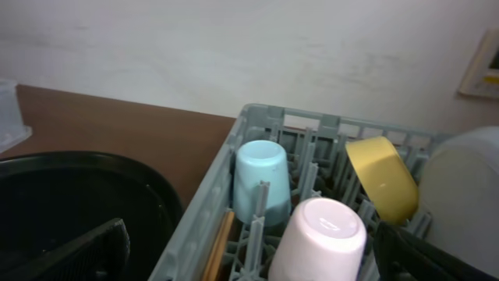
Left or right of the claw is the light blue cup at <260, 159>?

Confirmed: right.

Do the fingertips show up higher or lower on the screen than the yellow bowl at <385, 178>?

The fingertips are lower in the camera image.

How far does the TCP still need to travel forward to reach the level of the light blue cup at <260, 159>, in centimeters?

Looks like 17.0 cm.

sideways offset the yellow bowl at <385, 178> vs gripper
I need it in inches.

Estimate: 5.9 in right.

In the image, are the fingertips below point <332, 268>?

No.

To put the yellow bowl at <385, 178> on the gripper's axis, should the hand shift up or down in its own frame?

In the gripper's frame, the vertical direction toward the yellow bowl at <385, 178> is down.

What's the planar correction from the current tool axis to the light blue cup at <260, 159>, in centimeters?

It's 1.3 cm right and 6.3 cm down in the gripper's frame.

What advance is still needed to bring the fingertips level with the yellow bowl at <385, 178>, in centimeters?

16.1 cm forward.

